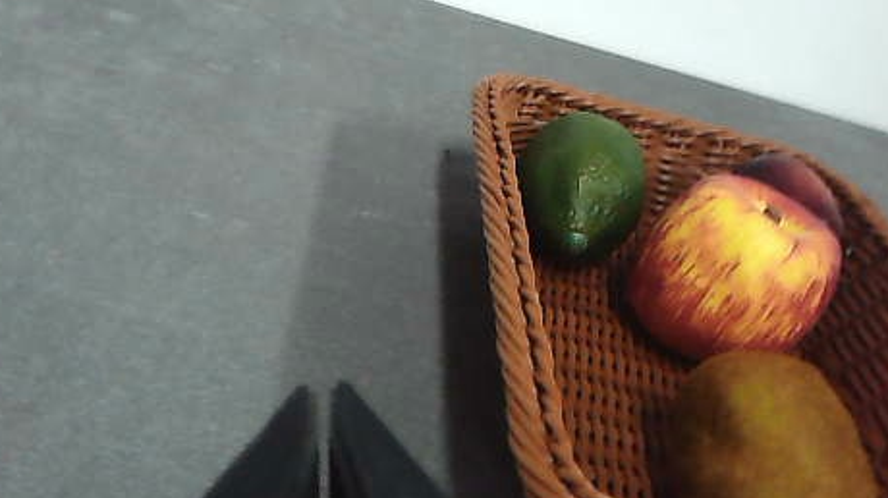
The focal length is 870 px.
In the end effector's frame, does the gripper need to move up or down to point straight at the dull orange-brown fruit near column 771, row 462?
The gripper should go down.
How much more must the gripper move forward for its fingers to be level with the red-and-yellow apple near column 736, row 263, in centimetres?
Around 18.8 centimetres to go.
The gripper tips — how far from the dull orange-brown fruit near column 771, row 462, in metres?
0.187 metres from the fingertips.
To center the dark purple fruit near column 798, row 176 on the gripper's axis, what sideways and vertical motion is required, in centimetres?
Move 20.7 centimetres right and 5.5 centimetres down.
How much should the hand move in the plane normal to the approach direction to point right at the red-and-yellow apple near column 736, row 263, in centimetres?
It's 14.9 centimetres right and 6.3 centimetres down.
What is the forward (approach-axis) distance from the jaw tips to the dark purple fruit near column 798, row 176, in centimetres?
26.3 centimetres more.
